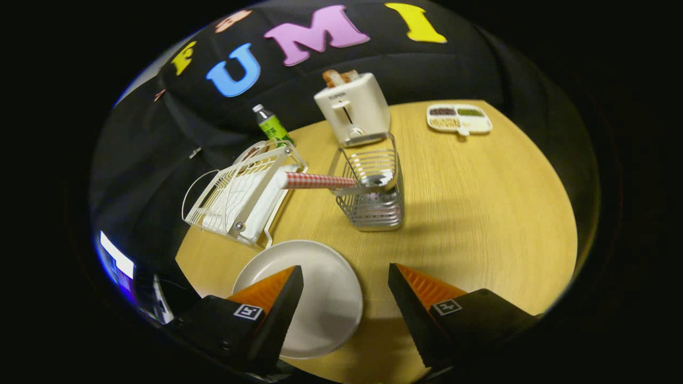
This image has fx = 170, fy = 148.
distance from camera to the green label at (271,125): 43.9 centimeters
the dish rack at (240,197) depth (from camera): 45.0 centimeters
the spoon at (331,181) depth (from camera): 16.2 centimeters
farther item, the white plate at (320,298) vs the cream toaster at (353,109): the cream toaster
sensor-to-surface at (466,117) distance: 28.9 centimeters
